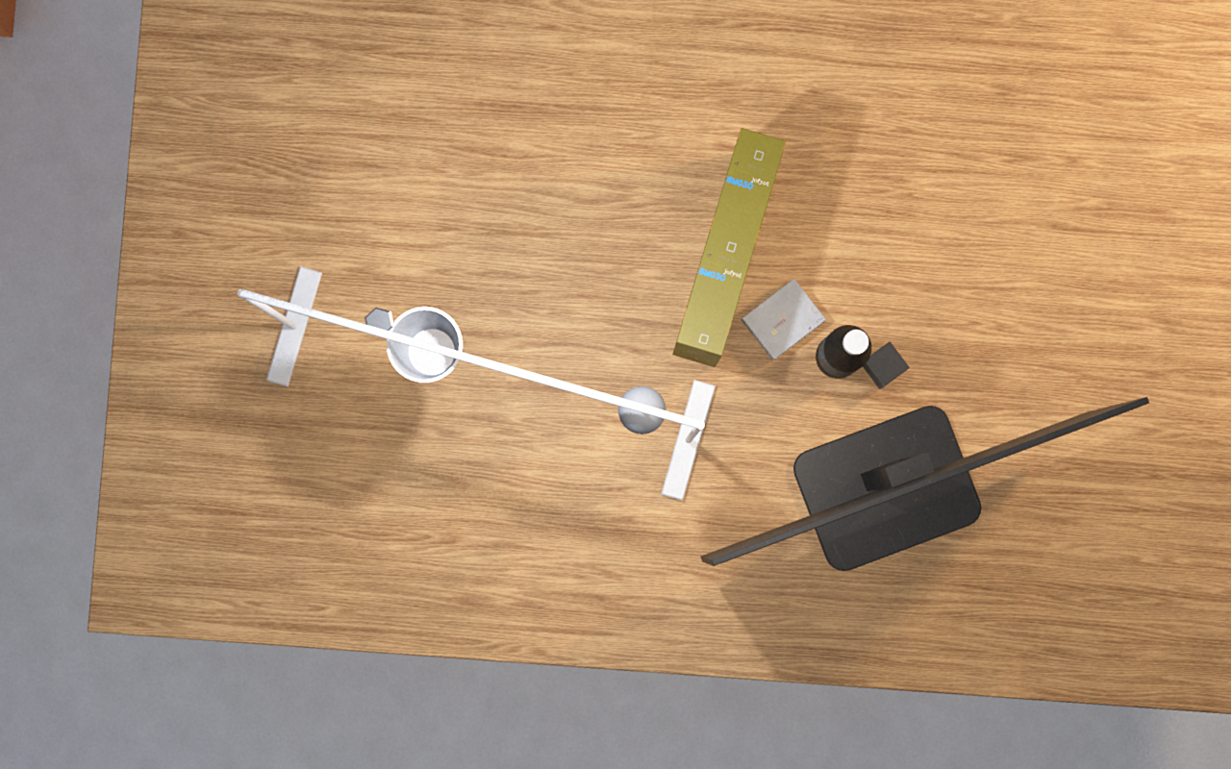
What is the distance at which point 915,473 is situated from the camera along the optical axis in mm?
2663

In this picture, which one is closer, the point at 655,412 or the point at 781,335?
the point at 655,412

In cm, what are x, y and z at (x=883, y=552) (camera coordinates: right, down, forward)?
(35.7, 22.4, 292.6)

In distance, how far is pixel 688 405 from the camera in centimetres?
293.7

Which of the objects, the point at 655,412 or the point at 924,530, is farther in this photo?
the point at 924,530

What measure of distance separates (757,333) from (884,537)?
322 millimetres

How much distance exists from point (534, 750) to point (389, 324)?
1311 millimetres

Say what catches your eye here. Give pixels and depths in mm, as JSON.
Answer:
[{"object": "box", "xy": [729, 247], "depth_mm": 2762}, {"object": "monitor", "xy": [908, 514], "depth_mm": 2929}]

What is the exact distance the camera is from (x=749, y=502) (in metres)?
2.940

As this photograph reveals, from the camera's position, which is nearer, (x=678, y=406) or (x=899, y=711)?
(x=678, y=406)

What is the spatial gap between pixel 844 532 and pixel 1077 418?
14.89 inches

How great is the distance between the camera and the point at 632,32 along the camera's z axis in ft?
9.786

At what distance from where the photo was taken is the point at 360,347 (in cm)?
295.4

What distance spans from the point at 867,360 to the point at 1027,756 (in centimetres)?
113.5

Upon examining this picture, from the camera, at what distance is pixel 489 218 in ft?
9.730

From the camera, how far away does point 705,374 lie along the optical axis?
2.952 meters

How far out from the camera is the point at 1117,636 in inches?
115.27

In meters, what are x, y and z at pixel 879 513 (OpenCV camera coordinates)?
(0.353, 0.173, 2.929)
